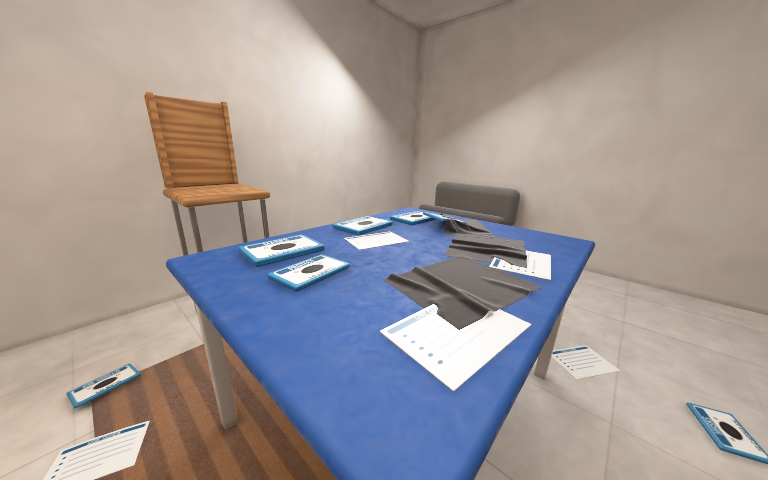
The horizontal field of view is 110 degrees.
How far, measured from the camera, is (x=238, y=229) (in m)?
2.205

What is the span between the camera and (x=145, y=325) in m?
1.688

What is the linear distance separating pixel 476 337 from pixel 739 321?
2672mm

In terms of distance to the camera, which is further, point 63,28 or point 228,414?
point 63,28

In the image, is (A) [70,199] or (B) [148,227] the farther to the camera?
(B) [148,227]

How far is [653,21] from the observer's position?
201.9 centimetres

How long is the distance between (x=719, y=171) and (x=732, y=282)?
83.8cm

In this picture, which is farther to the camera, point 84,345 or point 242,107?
point 242,107

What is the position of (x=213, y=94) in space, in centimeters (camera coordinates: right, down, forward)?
(-118.0, -100.7, 187.9)

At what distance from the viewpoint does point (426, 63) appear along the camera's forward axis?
3.279 metres

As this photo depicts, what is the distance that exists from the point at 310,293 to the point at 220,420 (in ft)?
2.867

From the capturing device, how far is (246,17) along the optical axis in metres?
1.919

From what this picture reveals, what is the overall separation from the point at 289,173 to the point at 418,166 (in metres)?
1.855

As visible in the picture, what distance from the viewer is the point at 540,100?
259.2cm

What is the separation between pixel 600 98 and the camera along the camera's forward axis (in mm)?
2305

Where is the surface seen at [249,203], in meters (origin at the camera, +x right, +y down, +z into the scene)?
(-1.102, -0.299, 2.223)

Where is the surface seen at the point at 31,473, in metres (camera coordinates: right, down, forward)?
(-1.194, 0.791, 0.919)

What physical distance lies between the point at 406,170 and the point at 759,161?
290.2cm

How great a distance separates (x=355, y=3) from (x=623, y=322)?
3408 millimetres

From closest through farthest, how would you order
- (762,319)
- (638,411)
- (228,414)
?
(228,414), (638,411), (762,319)

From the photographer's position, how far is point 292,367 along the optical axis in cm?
45.1

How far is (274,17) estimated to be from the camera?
2051mm

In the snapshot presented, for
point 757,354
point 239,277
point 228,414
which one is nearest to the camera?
point 239,277
